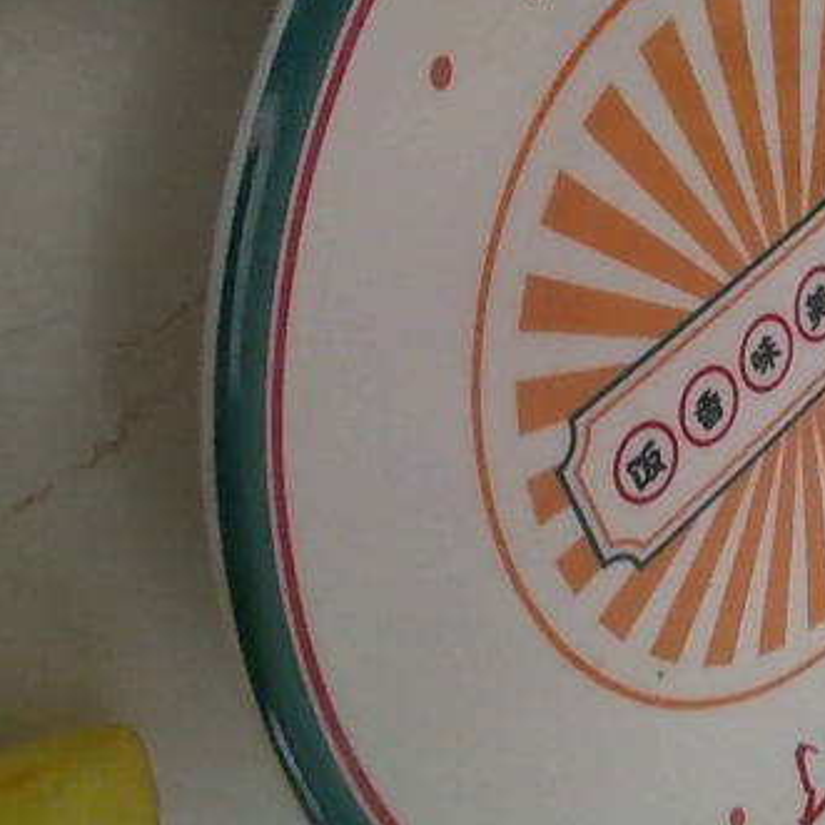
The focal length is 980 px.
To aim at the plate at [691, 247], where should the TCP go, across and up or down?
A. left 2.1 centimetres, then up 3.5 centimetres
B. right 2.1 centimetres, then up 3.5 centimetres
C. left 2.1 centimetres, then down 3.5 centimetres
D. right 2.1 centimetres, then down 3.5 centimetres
B
